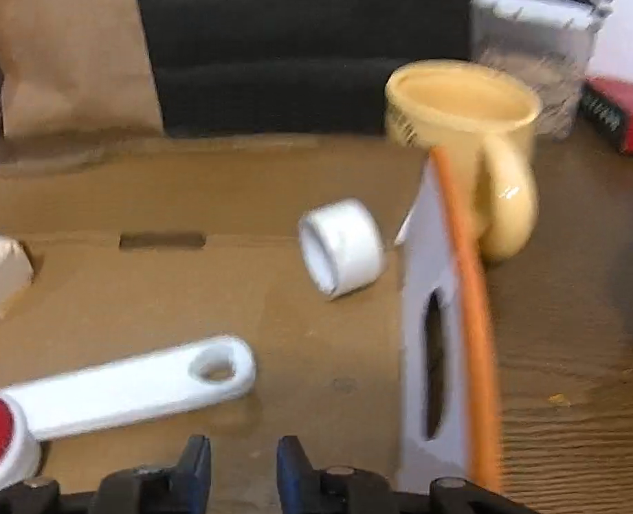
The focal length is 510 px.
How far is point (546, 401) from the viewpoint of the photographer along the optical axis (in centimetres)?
22.1

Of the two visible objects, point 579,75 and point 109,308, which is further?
point 579,75

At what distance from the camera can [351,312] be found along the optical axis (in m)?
0.267

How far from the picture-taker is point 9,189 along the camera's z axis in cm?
29.5

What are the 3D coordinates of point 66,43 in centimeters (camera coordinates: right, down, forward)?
(-22.7, -21.2, 41.6)

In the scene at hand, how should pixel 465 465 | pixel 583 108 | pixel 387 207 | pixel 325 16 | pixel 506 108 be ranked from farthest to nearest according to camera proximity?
pixel 583 108, pixel 325 16, pixel 506 108, pixel 387 207, pixel 465 465

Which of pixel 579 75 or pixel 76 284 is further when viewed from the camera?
pixel 579 75

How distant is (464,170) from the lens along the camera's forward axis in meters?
0.276

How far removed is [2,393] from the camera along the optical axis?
0.199 meters

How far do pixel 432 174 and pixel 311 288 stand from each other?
90mm

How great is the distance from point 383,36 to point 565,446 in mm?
301

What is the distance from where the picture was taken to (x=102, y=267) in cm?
30.1

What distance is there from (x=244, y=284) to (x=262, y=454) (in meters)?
0.107

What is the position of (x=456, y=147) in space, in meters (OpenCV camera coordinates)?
(0.078, -0.061, 0.271)

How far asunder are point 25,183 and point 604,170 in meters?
0.436

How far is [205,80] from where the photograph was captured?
401mm

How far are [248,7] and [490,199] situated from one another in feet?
0.765

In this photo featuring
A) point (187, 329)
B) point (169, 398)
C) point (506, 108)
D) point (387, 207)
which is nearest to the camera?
point (169, 398)

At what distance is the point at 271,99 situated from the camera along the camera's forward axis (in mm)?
406

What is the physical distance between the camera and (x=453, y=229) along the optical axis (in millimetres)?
211

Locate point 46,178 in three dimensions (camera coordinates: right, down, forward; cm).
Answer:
(-16.8, -5.4, 28.9)

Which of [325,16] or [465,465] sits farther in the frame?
[325,16]

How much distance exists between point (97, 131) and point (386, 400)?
0.382 meters
